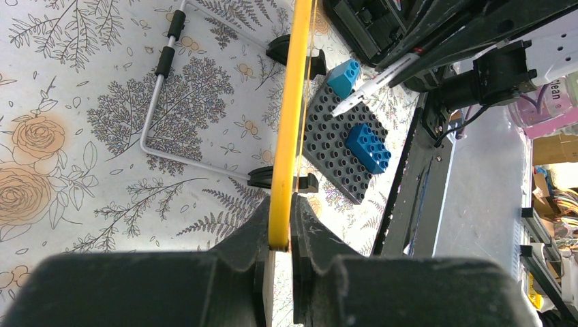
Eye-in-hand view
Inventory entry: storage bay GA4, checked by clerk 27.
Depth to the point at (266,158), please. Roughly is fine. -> 30cm
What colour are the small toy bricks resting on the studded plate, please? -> Blue
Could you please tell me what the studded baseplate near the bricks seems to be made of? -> Plastic
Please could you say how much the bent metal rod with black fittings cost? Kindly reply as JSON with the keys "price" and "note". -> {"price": null, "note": "The price can't be told from the photo."}
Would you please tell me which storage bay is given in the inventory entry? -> GA4
